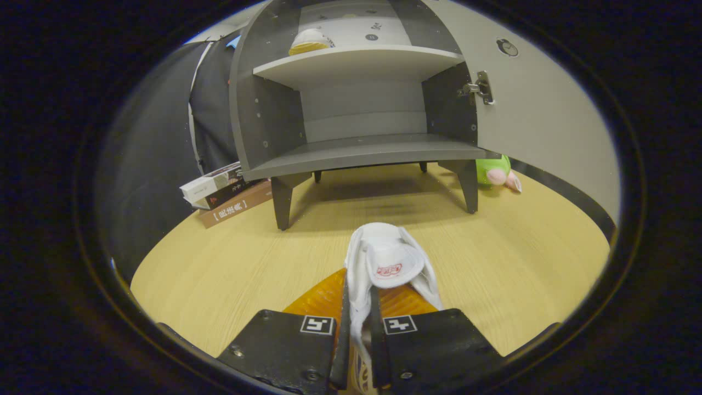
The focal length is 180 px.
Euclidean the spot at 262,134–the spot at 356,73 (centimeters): 25.4
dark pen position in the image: not in view
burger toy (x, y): not in this picture
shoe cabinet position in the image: 356,109
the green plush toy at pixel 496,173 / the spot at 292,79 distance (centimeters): 48.0
